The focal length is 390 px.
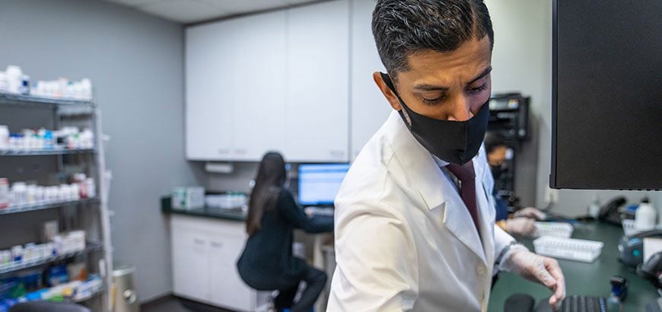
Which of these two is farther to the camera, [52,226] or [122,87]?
[122,87]

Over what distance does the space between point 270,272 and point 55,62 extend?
2.07 m

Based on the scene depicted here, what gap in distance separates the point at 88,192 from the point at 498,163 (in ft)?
8.39

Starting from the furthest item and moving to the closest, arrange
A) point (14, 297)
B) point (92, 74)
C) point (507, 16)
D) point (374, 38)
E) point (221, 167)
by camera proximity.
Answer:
point (221, 167) → point (92, 74) → point (14, 297) → point (507, 16) → point (374, 38)

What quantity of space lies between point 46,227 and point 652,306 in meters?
3.04

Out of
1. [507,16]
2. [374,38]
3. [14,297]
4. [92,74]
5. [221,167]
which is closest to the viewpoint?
[374,38]

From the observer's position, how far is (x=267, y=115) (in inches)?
127

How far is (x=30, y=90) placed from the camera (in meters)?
2.25

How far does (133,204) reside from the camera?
10.4 feet

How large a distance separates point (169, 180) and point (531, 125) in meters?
2.95

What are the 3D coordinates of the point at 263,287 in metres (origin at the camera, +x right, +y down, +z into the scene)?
(-0.41, 0.79, 2.34)

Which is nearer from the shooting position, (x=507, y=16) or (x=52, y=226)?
(x=507, y=16)

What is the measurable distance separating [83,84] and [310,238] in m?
1.93

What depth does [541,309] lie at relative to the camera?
93 centimetres

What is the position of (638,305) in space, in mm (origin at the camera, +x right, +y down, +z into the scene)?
(812, 395, 1026)

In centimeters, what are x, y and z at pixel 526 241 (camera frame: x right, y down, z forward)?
(89, 39, 176)

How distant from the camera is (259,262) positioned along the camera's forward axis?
2.34 m

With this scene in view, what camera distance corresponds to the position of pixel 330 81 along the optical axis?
297 centimetres

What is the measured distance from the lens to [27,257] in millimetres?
2262

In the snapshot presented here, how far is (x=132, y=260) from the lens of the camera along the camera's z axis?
3172mm

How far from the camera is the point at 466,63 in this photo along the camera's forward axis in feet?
1.96

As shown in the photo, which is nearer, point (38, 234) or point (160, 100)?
point (38, 234)

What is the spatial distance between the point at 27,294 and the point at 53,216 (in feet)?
1.84
